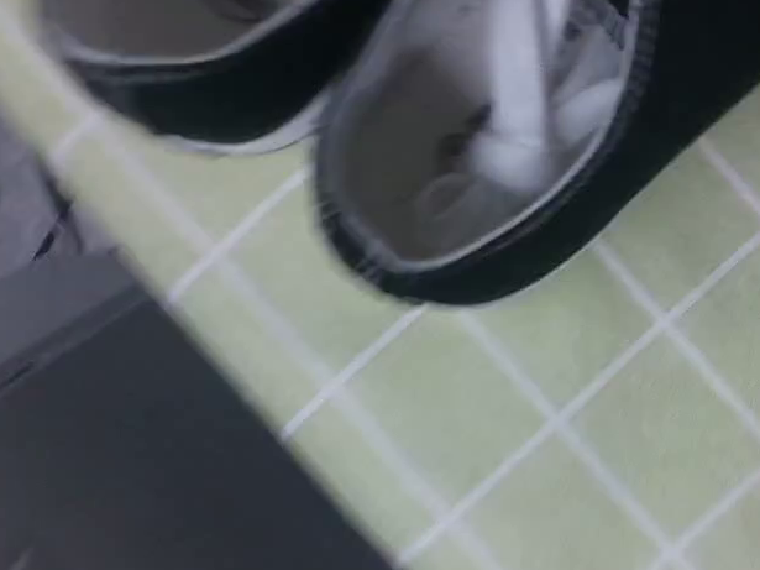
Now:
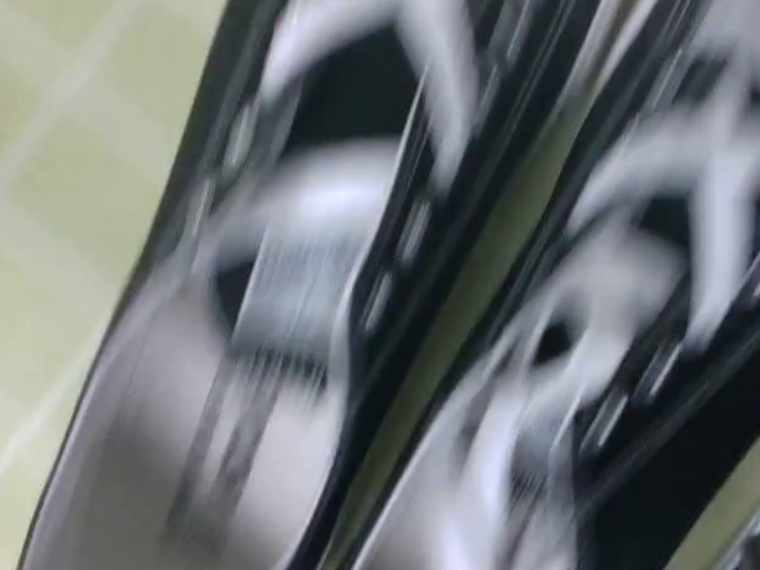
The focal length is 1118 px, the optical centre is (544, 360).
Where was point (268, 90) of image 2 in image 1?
out of view
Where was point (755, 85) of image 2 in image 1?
out of view
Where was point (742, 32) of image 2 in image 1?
out of view
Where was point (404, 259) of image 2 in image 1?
out of view
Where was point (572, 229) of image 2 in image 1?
out of view
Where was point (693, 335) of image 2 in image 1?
out of view
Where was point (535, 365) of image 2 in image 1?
out of view
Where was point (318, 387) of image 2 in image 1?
out of view
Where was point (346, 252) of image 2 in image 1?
out of view
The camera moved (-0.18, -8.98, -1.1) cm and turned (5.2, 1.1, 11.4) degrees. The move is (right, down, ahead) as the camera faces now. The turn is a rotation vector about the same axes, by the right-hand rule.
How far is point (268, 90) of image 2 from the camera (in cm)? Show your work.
Same point in image 1: out of view, so can't triangulate
Depth by eye ≈ 25.4 cm
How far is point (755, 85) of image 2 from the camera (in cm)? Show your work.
Same point in image 1: out of view, so can't triangulate
Depth by eye ≈ 26.5 cm
